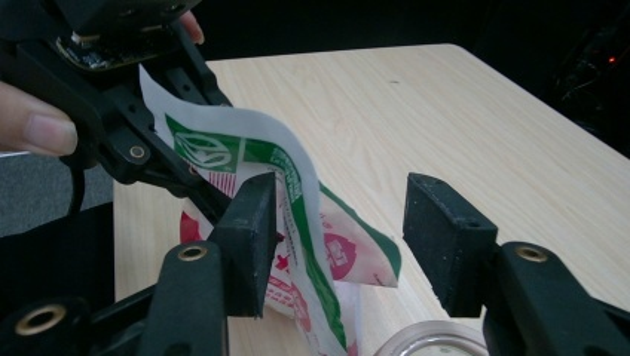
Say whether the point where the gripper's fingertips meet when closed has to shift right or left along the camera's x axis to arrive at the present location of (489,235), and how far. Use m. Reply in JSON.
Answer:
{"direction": "right", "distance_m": 0.029}

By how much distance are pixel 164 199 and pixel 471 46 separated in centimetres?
155.1

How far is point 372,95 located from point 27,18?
393 millimetres

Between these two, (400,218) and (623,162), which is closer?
(400,218)

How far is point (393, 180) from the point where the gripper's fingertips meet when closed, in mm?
240

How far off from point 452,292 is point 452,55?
612mm

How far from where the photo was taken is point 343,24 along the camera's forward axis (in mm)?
1332

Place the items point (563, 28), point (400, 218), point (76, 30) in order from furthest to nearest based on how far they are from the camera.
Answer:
point (563, 28), point (400, 218), point (76, 30)

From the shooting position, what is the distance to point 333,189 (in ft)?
1.055

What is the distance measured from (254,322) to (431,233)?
181 millimetres

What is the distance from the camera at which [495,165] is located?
38.0 cm

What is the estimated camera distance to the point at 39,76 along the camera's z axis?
0.111 m

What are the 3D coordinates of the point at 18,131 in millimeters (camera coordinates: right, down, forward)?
(-104, -16, 112)

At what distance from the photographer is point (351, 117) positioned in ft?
1.346

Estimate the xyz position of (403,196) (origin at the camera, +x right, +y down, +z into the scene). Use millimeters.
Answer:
(90, 19, 326)

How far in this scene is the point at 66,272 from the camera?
0.313m

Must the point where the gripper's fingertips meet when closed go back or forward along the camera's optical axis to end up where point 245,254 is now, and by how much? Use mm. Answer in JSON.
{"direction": "back", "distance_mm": 42}

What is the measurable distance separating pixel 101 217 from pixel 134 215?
12.4 centimetres

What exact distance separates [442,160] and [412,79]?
0.189 m

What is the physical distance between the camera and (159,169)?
0.130 meters

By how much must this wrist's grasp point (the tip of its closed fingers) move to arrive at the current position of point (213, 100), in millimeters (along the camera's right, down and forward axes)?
(-59, -45, 46)

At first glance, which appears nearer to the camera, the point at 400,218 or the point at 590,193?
the point at 400,218

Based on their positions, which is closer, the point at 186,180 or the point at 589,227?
the point at 186,180

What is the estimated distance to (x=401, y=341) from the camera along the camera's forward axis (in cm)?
13.8

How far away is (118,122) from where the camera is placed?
12.0 centimetres

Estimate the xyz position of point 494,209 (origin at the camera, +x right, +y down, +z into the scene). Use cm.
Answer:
(18.4, 3.3, 32.9)

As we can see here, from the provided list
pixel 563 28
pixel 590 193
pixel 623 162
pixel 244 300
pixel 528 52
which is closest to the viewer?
pixel 244 300
